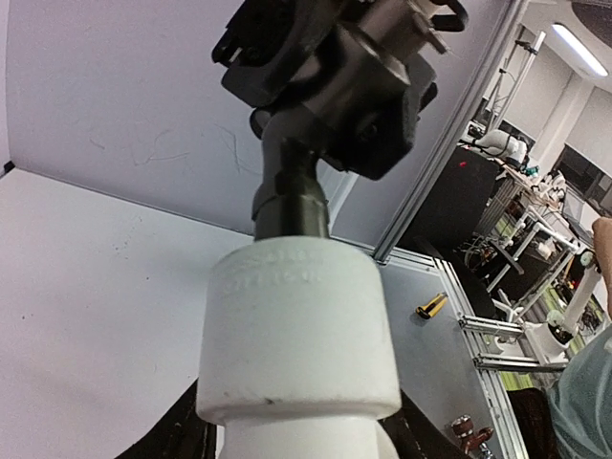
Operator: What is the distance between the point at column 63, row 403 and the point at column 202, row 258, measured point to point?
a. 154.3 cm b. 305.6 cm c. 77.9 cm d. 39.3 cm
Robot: d. 39.3 cm
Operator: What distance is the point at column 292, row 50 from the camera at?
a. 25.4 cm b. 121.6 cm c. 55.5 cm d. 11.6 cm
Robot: d. 11.6 cm
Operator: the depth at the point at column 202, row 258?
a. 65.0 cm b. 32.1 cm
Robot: a. 65.0 cm
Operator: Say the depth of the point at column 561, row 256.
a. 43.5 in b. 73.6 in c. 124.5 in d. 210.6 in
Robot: b. 73.6 in
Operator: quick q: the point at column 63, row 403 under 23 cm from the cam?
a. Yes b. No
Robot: b. No
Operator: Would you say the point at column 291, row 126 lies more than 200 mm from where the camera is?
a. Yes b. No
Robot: b. No
